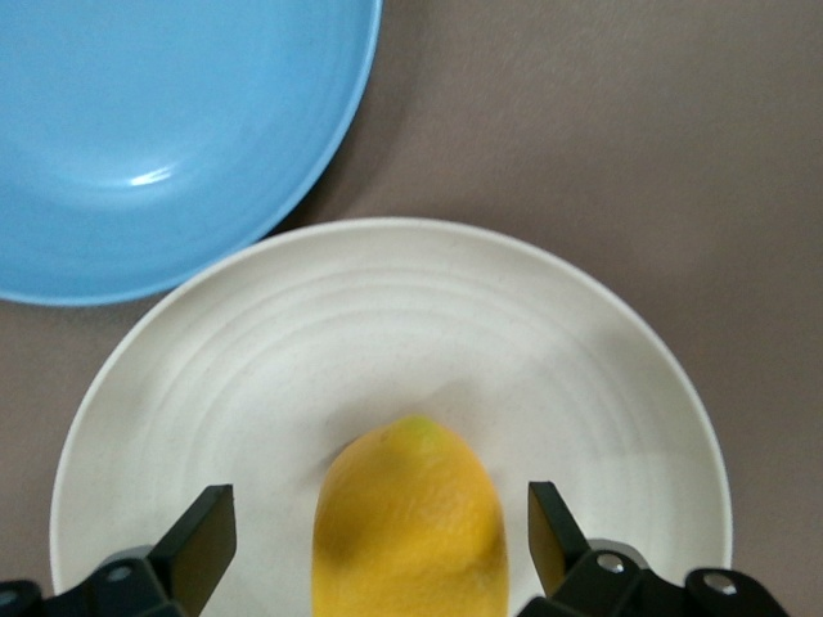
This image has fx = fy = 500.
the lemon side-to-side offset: 0.4 in right
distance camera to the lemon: 5.2 in
